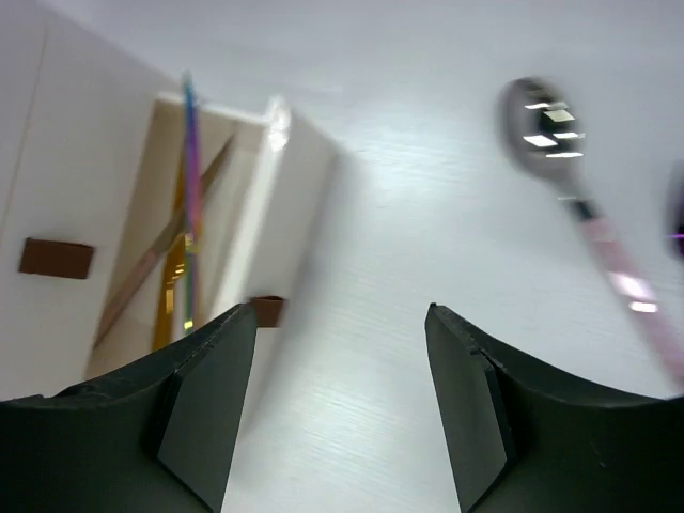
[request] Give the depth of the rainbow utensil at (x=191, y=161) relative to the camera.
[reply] Roughly 27.9cm.
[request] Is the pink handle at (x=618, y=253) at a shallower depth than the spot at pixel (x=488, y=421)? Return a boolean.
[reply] False
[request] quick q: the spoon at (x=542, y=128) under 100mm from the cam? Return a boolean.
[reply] False
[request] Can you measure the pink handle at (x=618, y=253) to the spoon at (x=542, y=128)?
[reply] Roughly 9.0cm in a straight line.
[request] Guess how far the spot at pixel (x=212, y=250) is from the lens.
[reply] 35.5cm from the camera.
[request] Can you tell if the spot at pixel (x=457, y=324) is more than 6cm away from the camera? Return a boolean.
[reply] True
